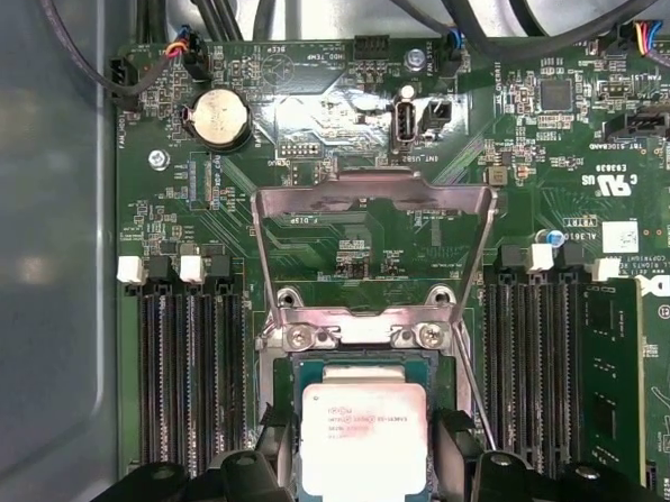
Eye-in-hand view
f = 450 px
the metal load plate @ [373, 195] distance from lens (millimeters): 165
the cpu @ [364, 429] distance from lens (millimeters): 153
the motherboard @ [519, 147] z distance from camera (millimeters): 165
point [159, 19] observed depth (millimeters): 183
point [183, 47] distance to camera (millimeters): 148
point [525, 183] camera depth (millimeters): 165
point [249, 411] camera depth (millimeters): 162
